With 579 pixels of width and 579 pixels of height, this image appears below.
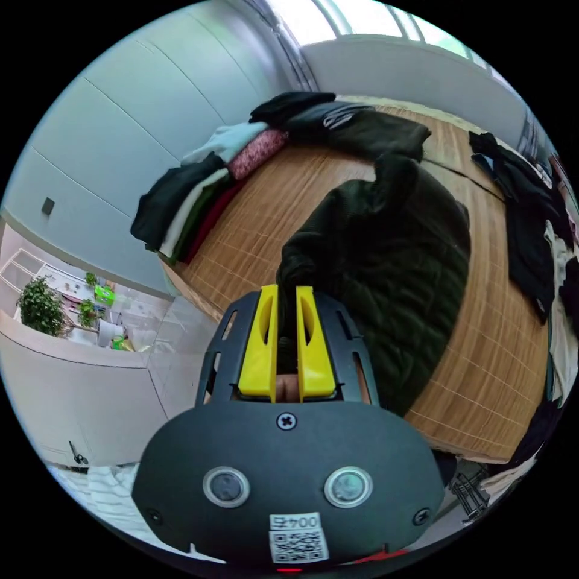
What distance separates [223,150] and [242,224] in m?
0.38

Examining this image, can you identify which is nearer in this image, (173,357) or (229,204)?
(229,204)

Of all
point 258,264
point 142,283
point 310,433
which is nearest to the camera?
point 310,433

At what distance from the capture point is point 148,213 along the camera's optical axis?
490mm

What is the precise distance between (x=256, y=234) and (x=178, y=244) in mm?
315

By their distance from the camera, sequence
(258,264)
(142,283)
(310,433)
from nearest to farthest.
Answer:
(310,433)
(258,264)
(142,283)

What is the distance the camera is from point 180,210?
50.1 centimetres

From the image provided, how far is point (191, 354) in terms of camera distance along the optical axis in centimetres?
144.1

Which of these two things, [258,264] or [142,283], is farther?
[142,283]

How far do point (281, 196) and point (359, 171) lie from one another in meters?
0.30

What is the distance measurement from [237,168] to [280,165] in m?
0.20

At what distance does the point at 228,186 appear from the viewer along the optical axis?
63.7 cm

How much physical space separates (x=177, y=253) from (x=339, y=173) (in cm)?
68.5

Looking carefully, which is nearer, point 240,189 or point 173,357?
point 240,189

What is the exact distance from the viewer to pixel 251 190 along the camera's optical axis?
0.65m

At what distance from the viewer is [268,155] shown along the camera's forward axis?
2.206ft

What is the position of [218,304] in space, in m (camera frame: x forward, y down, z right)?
(0.513, 0.031, -0.232)

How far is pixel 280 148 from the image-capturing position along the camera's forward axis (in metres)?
0.68

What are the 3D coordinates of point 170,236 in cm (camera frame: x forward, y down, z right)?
(51.5, -22.0, -45.0)

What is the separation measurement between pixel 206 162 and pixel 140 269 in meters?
1.26

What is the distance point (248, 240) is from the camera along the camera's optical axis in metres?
0.55

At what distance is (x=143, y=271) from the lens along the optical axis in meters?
1.20

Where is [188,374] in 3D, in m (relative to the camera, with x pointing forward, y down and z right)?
(1.392, 0.791, -1.019)
